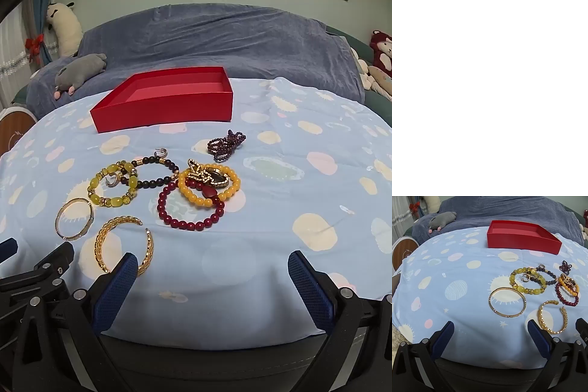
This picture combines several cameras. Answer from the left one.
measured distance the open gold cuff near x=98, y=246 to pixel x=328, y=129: 15 inches
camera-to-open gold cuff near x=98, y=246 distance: 6 inches
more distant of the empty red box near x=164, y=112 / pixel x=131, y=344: the empty red box near x=164, y=112
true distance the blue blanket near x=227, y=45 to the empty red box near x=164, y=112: 44 inches
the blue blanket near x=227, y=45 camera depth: 37 inches
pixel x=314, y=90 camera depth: 17 inches
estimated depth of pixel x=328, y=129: 11 inches
